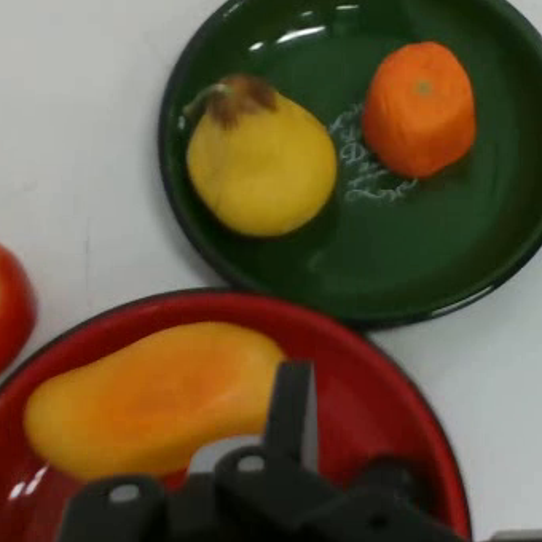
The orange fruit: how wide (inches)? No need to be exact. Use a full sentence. Side to side, the width of the orange fruit is about 2 inches.
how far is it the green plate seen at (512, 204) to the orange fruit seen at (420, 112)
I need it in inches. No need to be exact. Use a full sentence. The distance of the green plate from the orange fruit is about 3 inches.
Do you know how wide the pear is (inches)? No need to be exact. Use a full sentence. From the image, the width of the pear is estimated at 3 inches.
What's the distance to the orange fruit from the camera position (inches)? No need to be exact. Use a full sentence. The orange fruit appears at a camera distance of 20 inches.
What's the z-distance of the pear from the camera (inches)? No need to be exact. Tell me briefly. The pear appears at a camera distance of 18 inches.
